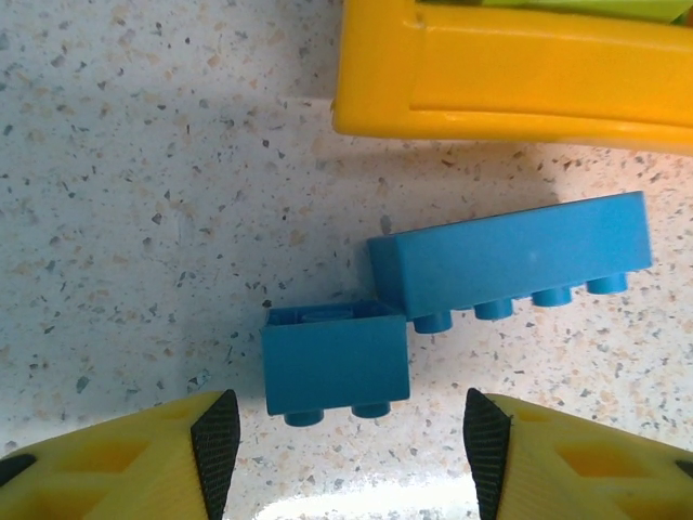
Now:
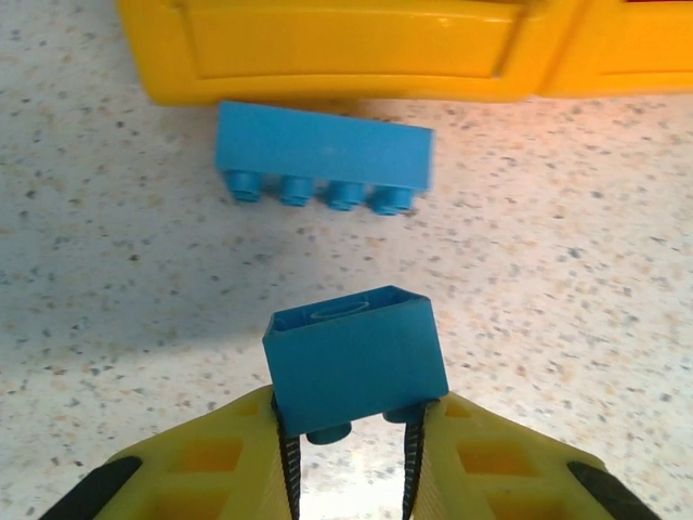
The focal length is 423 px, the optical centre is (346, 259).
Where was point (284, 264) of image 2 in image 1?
hidden
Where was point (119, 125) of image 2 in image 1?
[264, 144]
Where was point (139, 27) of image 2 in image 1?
[368, 42]
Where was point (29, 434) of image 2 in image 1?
hidden
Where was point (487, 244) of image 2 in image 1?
[665, 318]
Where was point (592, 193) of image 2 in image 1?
out of view
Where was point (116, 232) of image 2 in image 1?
[249, 271]
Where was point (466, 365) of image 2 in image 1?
hidden
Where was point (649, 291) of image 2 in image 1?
out of view
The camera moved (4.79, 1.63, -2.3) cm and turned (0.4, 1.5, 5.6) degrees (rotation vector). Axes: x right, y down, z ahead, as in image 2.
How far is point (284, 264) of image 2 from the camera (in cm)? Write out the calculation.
In image 1: hidden, so can't triangulate
Estimated depth ≈ 15.1 cm
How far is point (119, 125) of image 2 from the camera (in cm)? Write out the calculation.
In image 1: (264, 144)
Lens distortion: small
With the camera's turn undone = (264, 144) rotated by (-0.4, -1.5, -5.6) degrees = (242, 156)
Shift in x = 242 − 119 = 123 px
Pixels from centre = 242 − 346 = -104 px
Depth = (focal length × move right − pixels from centre × move ahead) ÷ shift = (423 × 4.79 − (-104) × (-2.3)) ÷ 123 = (2026.17 − 239.2) ÷ 123 = 1786.97 ÷ 123 = 14.5 cm
